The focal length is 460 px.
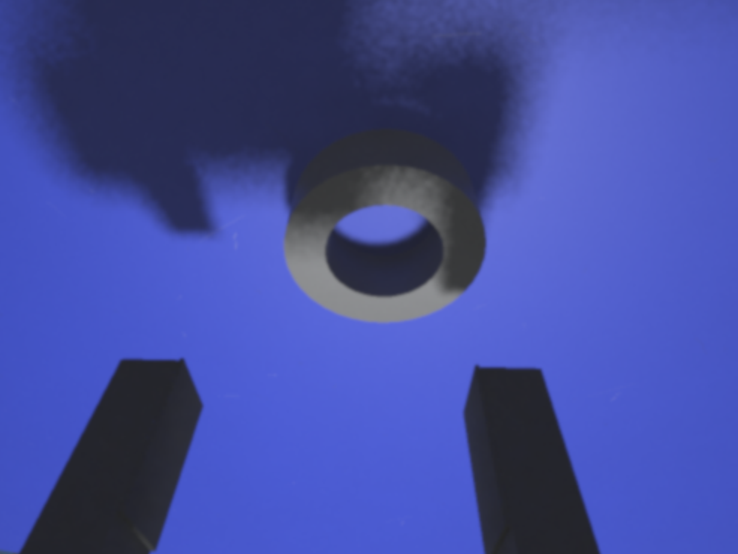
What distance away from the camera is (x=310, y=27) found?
104 millimetres

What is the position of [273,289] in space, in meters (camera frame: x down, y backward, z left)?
(0.004, -0.161, 0.034)

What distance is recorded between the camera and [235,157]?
0.415ft

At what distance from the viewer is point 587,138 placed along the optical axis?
4.81 inches

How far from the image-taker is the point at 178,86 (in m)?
0.113

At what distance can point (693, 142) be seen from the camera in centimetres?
12.3

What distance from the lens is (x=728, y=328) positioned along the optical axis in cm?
17.1

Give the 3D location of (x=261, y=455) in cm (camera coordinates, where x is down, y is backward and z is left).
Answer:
(9.5, -24.4, 5.8)

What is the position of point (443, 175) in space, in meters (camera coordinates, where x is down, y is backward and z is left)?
(-0.024, -0.110, -0.018)

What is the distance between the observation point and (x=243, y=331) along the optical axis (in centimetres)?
17.6

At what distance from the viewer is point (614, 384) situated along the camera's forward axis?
0.195m

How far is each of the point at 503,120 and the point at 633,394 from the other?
14.4cm

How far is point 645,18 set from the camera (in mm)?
103

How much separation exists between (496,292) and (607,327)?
4.6 centimetres

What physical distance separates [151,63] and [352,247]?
0.241 ft
